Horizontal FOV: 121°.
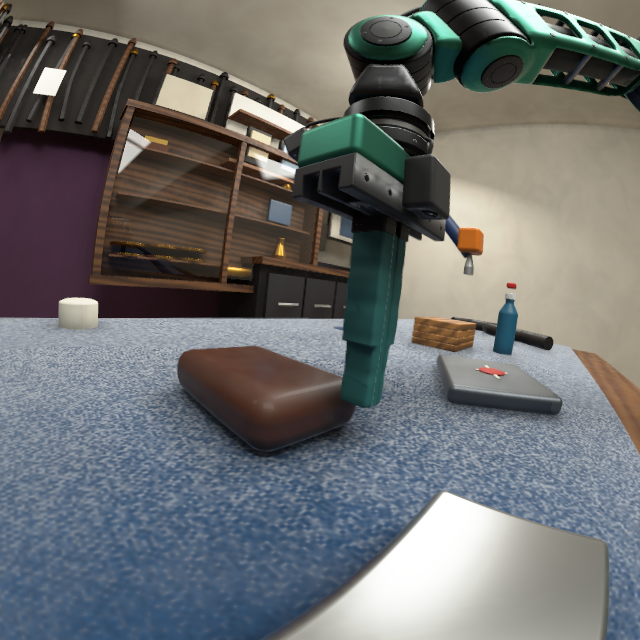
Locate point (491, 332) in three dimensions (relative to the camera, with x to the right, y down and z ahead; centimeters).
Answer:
(79.0, 5.8, 123.7)

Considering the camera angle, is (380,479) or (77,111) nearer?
(380,479)

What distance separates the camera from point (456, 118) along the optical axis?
8.215ft

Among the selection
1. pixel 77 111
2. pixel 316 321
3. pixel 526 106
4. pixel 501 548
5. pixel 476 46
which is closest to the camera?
pixel 501 548

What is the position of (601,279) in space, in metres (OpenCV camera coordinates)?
(2.506, -0.361, 1.842)

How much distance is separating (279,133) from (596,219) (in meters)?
2.976

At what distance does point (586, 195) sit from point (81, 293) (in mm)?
4338

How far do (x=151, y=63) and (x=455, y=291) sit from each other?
3.476 metres

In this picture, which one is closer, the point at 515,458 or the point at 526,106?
the point at 515,458

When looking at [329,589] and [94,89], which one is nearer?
[329,589]

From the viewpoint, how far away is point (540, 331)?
2.279 meters

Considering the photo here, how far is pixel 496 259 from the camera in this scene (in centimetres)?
257.4

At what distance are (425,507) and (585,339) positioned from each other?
117.55 inches

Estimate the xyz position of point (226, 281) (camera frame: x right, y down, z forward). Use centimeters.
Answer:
(-65.7, -27.1, 204.2)

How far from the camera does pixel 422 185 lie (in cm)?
16.2

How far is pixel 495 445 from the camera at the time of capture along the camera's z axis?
221mm

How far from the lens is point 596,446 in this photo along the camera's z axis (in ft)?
0.637

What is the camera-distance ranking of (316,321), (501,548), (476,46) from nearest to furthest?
1. (501,548)
2. (476,46)
3. (316,321)

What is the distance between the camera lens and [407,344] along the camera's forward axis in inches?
29.73

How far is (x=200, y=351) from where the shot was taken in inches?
10.82

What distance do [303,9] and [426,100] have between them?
1.540 meters

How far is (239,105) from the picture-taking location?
2.000 metres

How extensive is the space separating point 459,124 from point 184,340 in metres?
3.525
